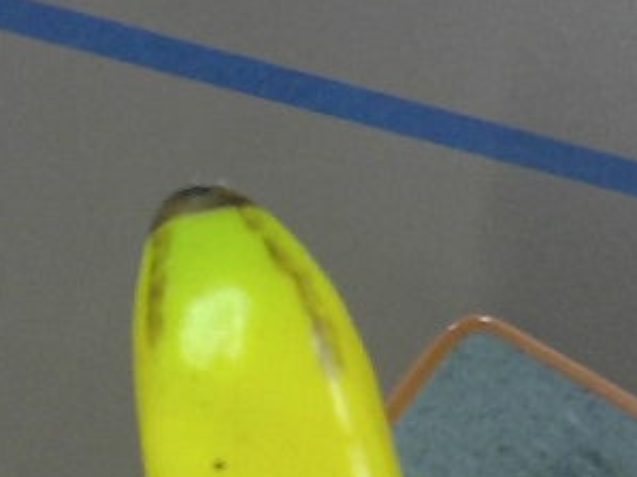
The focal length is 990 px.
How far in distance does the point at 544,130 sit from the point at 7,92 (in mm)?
146

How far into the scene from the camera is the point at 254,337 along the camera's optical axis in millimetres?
136

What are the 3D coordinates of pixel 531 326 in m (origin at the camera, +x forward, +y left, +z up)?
(0.275, -0.058, -0.024)

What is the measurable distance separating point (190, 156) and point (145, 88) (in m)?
0.02

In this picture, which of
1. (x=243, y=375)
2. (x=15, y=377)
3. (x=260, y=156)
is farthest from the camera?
(x=260, y=156)

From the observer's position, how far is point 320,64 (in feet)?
0.90

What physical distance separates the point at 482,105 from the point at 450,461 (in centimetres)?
11.4

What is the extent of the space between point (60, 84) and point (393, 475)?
0.17m

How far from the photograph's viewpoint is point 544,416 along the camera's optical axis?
20.9cm

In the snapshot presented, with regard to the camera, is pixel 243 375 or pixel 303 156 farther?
pixel 303 156

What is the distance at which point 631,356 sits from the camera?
10.95 inches

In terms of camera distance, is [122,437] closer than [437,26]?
Yes

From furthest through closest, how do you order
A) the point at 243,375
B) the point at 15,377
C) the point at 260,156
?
the point at 260,156 > the point at 15,377 > the point at 243,375

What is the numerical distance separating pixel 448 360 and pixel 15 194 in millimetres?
124

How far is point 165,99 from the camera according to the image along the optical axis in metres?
0.27

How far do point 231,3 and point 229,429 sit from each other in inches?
6.61

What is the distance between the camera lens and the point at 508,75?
0.934 feet

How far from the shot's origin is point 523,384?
206 millimetres

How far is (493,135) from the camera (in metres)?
0.28

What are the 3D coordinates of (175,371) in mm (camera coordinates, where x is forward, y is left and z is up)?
(138, 20, -19)

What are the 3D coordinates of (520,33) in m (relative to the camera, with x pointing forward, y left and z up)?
(0.287, -0.056, 0.057)

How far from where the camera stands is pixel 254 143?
0.882ft

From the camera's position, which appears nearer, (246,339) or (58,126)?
(246,339)
